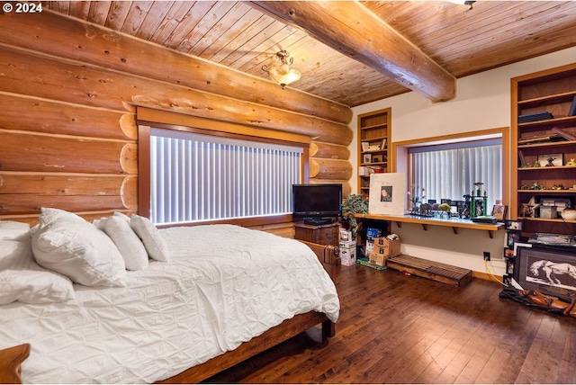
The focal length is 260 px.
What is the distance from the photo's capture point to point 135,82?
270cm

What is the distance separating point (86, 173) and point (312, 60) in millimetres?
2706

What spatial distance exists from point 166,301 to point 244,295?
45 centimetres

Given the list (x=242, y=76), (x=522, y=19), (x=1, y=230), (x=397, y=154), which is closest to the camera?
(x=1, y=230)

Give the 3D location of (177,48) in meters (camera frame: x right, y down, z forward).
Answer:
(-1.21, -1.59, 2.88)

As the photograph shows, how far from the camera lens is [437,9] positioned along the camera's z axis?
7.30 feet

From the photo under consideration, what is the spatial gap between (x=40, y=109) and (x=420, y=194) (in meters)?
4.93

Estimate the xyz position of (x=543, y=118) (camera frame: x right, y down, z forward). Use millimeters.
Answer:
(2913, -848, 2996)

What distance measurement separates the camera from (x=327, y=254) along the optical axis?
225 cm

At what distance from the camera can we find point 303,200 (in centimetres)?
413

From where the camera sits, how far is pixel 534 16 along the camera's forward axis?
2330 mm

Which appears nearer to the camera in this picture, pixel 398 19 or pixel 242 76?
pixel 398 19

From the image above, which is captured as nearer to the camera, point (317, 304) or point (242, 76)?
point (317, 304)

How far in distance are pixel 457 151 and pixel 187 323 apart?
13.8 feet

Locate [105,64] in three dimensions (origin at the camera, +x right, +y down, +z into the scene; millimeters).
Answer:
(-1752, -1233, 2523)

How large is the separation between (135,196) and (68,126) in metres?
0.84

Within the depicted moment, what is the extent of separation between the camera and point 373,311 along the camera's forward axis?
102 inches

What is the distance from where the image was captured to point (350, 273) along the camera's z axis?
377 cm

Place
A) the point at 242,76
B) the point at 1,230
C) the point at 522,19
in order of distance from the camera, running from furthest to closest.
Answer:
the point at 242,76, the point at 522,19, the point at 1,230

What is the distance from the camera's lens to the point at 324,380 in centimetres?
167

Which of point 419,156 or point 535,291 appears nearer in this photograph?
point 535,291

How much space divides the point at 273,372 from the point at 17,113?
9.43 ft

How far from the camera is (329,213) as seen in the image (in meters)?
4.16
